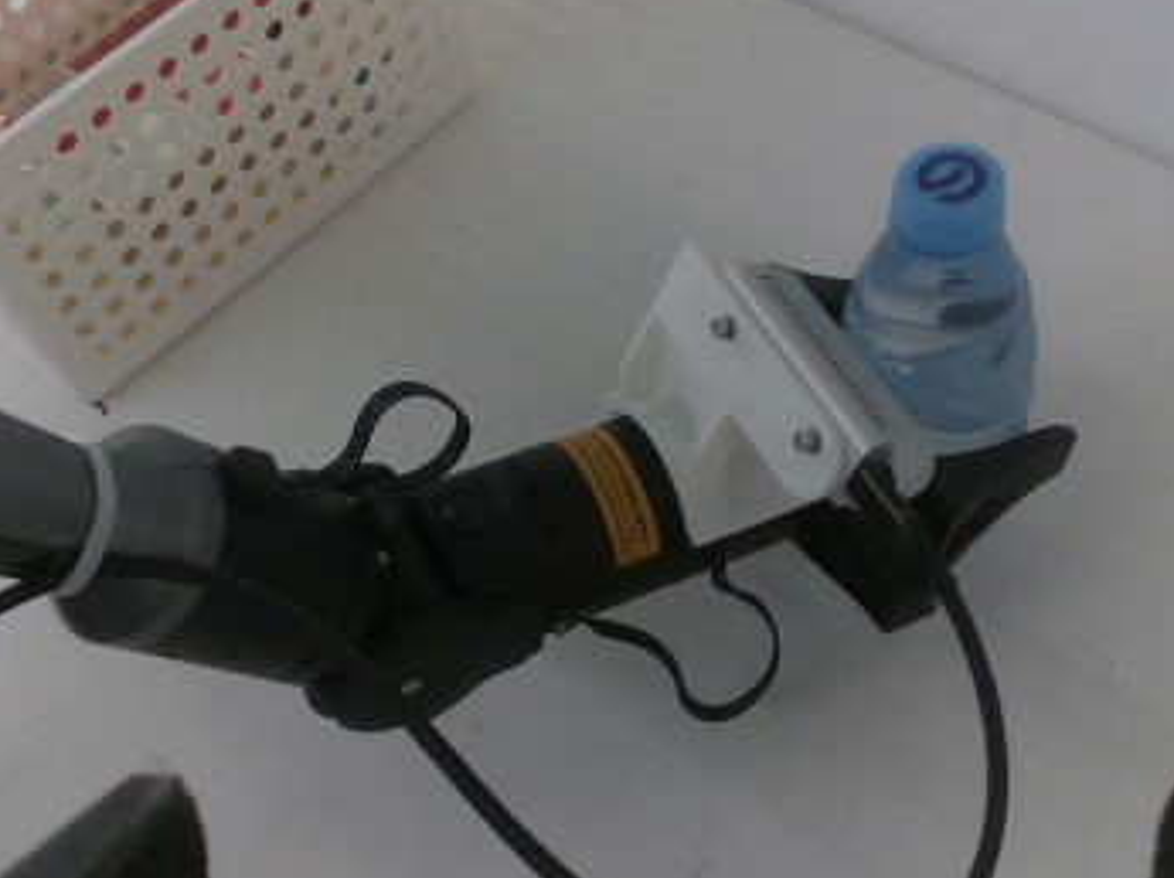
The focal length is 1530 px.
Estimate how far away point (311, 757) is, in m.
0.540
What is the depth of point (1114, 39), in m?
0.623
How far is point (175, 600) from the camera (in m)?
0.365
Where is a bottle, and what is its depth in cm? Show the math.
Position in the image: (937, 314)
Opposite edges: (842, 320), (1025, 281)
Size in the image = √((1025 - 842)² + (320 - 281)²) = 187 px
Actual size ≈ 5.4 cm
Distance from the camera = focal length × actual size / size in the image = 1530 × 5.4 / 187 = 44.2 cm
